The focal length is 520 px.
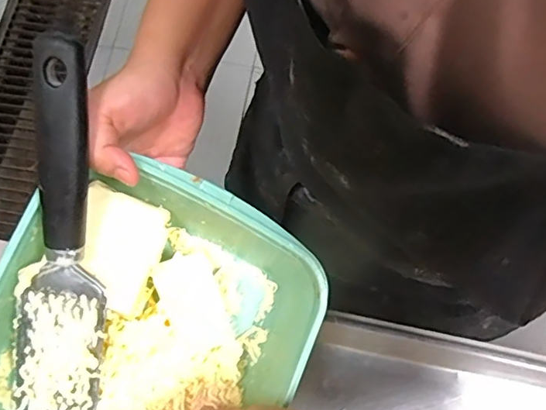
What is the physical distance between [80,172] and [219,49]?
0.438ft

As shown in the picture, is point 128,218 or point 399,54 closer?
point 399,54

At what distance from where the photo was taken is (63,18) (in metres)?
1.717

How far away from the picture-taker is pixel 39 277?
0.307 meters

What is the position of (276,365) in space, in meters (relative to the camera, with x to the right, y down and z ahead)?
(0.001, 0.109, 0.348)

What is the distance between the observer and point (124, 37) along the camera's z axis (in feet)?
5.174

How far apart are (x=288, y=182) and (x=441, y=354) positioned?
21.9cm

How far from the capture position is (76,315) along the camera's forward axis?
12.17 inches

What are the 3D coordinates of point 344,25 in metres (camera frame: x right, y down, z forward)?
(0.030, -0.077, 0.234)

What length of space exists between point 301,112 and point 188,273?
0.546ft

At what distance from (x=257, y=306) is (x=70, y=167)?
6.80 inches

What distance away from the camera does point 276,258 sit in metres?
0.390

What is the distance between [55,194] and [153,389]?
14.4cm

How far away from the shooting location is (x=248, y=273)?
1.261 feet

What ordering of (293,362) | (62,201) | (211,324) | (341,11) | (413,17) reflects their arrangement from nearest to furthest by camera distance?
(413,17), (341,11), (62,201), (293,362), (211,324)

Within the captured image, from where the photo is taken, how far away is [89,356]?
310 millimetres

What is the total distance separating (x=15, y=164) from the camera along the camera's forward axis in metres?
1.517

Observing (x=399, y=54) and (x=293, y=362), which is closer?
(x=399, y=54)

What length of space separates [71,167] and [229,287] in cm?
14.6

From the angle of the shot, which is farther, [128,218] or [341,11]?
[128,218]

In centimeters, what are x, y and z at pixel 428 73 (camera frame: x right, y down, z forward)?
(6.1, -5.1, 21.2)

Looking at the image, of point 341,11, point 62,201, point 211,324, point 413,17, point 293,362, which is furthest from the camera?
point 211,324

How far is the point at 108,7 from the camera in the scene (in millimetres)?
1594
